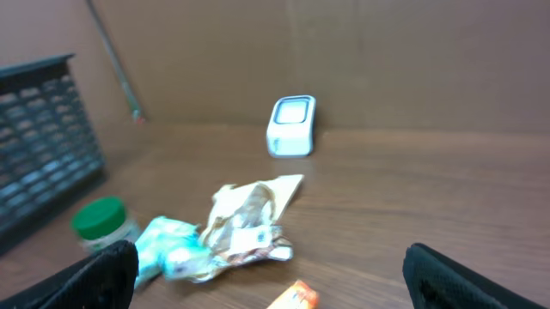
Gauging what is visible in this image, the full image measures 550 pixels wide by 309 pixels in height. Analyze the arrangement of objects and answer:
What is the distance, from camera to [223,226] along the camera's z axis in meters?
0.425

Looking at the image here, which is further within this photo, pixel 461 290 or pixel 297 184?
pixel 297 184

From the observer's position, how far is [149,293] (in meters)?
0.352

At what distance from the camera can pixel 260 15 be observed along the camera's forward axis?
2.001 ft

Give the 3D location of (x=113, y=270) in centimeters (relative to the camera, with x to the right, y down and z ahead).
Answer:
(-4.7, 3.5, 8.2)

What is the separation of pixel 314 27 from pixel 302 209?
14.61 inches

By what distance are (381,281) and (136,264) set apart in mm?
286

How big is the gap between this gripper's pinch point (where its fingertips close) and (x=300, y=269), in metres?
0.270

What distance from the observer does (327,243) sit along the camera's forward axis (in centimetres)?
36.7

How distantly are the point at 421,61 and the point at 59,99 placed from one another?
683 mm

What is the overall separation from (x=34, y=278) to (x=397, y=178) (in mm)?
581

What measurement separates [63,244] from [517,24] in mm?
814

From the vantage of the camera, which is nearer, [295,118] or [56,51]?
[295,118]

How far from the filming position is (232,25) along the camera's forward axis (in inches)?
25.88

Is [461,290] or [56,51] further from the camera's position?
[56,51]

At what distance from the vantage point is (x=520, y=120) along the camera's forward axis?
48.1cm

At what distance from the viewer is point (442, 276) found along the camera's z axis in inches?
2.92

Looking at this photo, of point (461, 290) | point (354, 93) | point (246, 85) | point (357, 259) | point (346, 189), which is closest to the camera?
point (461, 290)

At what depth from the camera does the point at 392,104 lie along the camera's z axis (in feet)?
1.875

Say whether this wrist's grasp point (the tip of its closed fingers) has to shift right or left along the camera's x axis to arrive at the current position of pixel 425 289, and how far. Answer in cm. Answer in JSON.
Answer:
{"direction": "right", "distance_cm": 4.6}

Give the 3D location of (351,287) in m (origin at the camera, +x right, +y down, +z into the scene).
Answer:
(0.087, 0.148, 0.307)

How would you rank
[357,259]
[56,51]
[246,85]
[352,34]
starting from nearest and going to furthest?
[357,259]
[352,34]
[246,85]
[56,51]

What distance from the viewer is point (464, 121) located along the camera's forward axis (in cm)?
52.3

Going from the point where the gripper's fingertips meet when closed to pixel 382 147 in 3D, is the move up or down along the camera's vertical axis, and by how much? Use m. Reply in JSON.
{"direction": "up", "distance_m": 0.046}

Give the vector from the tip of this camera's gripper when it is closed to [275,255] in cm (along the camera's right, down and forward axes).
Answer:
(0.3, 8.0, 21.9)

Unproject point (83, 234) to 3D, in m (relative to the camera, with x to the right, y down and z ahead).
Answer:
(-0.248, 0.107, 0.363)

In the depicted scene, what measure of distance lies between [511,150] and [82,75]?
115.4 cm
